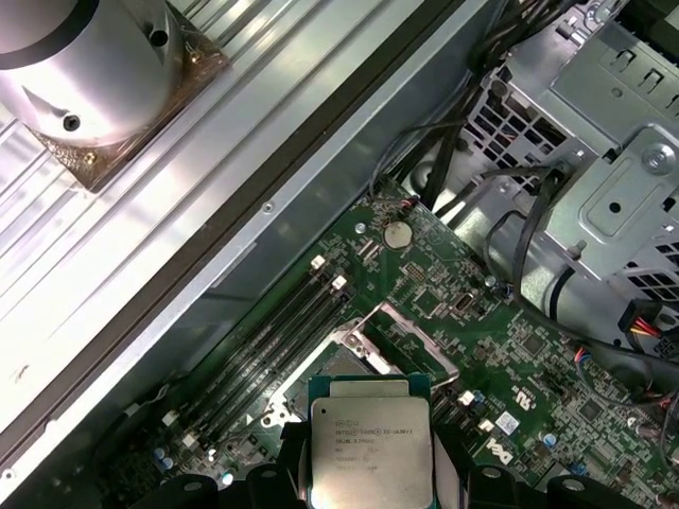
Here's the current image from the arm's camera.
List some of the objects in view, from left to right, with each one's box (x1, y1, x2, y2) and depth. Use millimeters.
1. silver metal computer case: [0, 0, 679, 503], 329 mm
2. black cable: [90, 374, 186, 464], 278 mm
3. green computer motherboard: [104, 183, 678, 507], 304 mm
4. black memory slot: [187, 273, 321, 420], 303 mm
5. black memory slot: [209, 297, 344, 443], 300 mm
6. black cable: [368, 120, 465, 200], 296 mm
7. black cable: [435, 166, 545, 218], 320 mm
8. black cable: [447, 166, 544, 229], 322 mm
9. black cable: [483, 210, 526, 283], 285 mm
10. black cable: [549, 266, 575, 321], 305 mm
11. black cable: [576, 361, 668, 408], 285 mm
12. black cable: [625, 332, 644, 353], 277 mm

